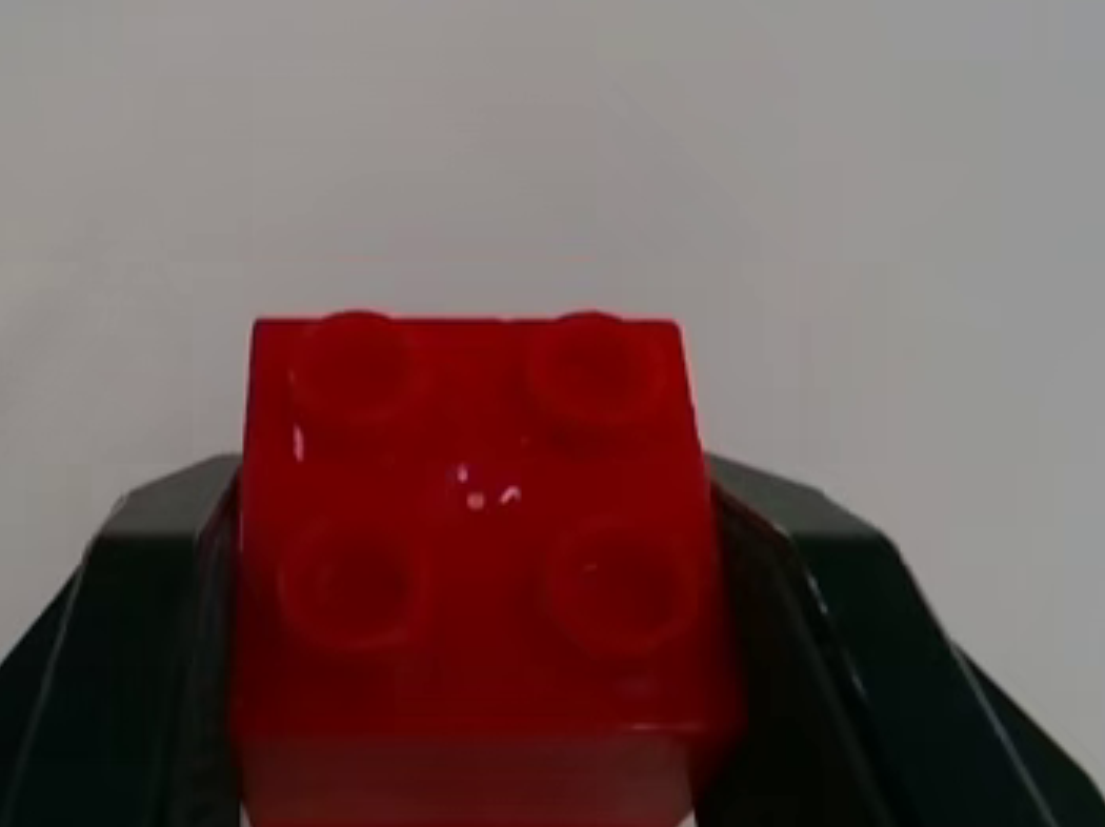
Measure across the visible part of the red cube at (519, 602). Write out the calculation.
Real size ≈ 3.0 cm
Edge pixels: (238, 602), (724, 602)
Apparent size = 724 - 238 = 486 px
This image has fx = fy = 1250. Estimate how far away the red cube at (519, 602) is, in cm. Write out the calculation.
Depth = focal length × real size / apparent size = 1250 × 3.0 / 486 = 7.7 cm
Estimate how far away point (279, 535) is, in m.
0.081
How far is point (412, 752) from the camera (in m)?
0.076
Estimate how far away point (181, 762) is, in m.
0.063
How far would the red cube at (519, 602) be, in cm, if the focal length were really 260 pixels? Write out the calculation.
Depth = focal length × real size / apparent size = 260 × 3.0 / 486 = 1.6 cm
